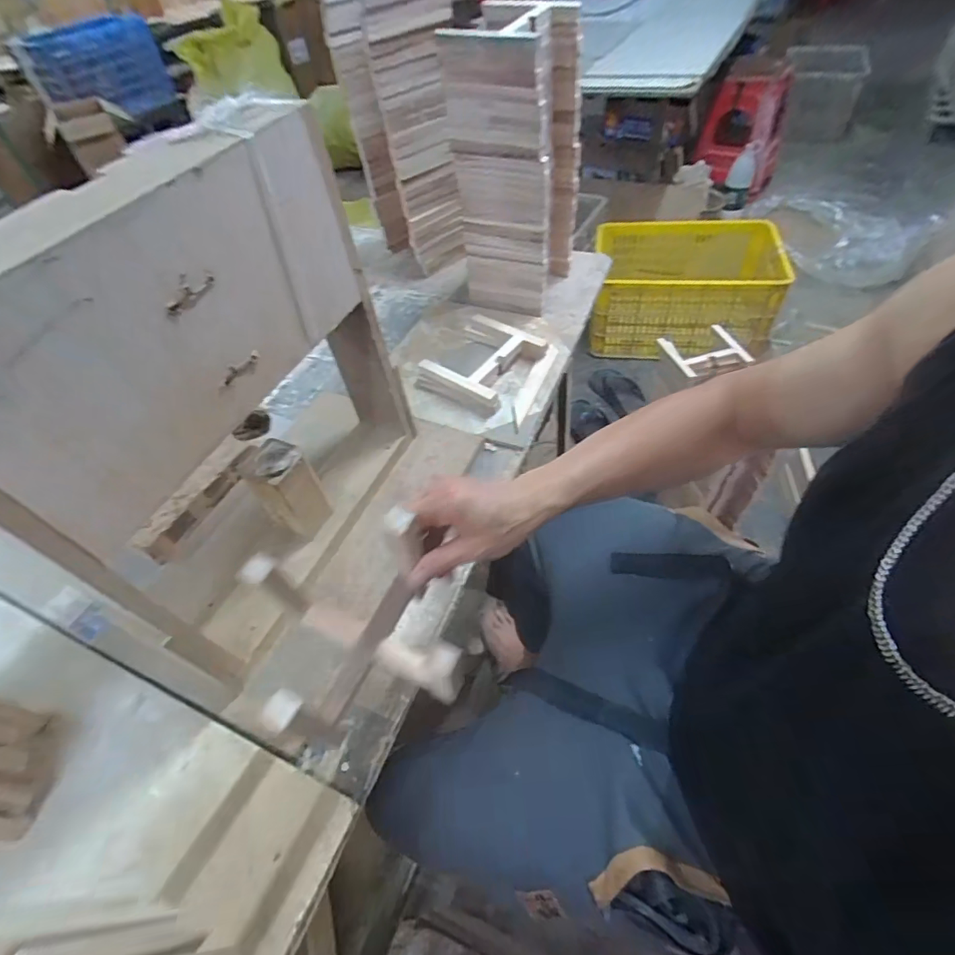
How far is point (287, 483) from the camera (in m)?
0.57
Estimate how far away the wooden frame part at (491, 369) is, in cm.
83.1
